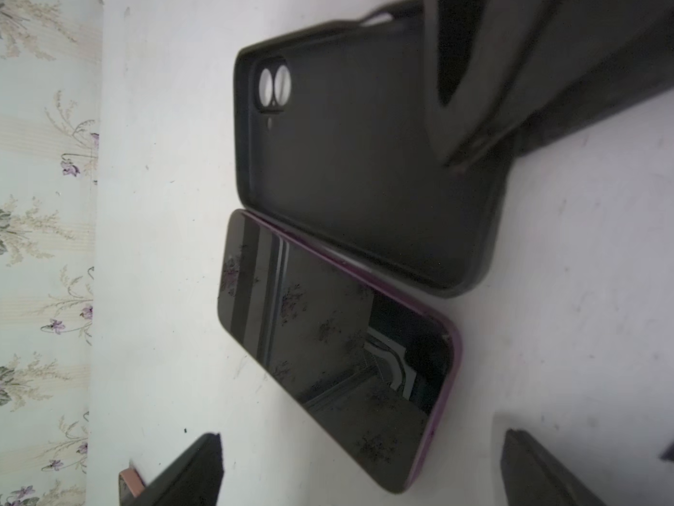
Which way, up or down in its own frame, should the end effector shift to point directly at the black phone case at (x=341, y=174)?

up

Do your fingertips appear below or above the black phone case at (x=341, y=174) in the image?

below

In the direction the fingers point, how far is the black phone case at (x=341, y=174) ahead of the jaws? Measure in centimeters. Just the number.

7.9

